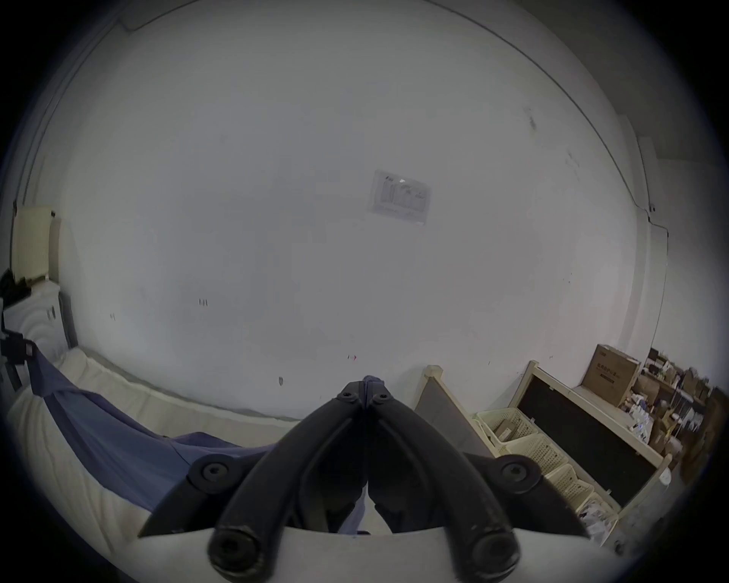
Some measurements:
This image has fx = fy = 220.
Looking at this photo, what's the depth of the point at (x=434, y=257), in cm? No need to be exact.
80 cm

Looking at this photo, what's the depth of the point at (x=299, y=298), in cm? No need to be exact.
73 cm

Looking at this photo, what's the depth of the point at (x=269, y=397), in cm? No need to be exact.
79 cm

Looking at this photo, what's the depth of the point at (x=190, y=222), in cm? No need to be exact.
59 cm

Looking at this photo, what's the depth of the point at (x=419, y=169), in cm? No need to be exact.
71 cm

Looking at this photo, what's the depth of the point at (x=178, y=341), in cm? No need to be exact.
67 cm

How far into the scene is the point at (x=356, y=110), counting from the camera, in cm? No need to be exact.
61 cm

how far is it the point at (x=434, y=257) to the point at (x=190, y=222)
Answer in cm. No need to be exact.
94 cm

